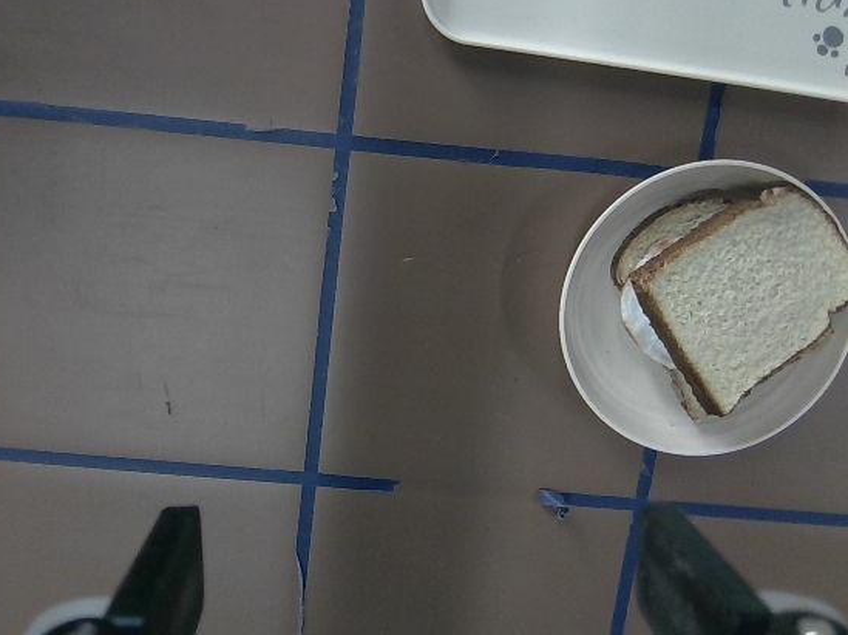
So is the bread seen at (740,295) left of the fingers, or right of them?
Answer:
Right
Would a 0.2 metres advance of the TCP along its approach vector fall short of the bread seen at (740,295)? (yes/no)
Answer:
Yes
